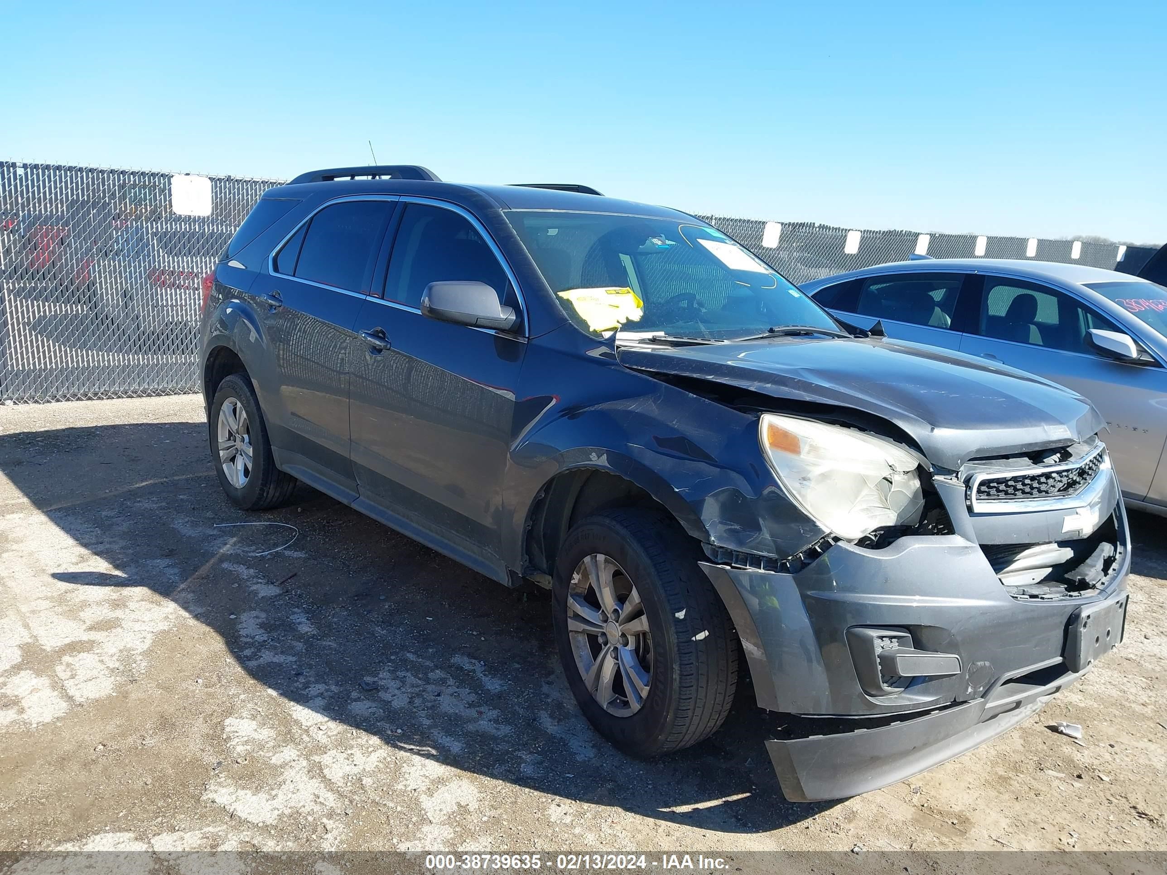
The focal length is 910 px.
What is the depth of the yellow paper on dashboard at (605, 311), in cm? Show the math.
Edges: (559, 297), (636, 294)
Physical size: about 29.8 cm
Size in pixels = sqrt((636 - 559)^2 + (297 - 294)^2) = 77 px
Depth = focal length * physical size / size in pixels = 910 * 29.8 / 77 = 352.2 cm
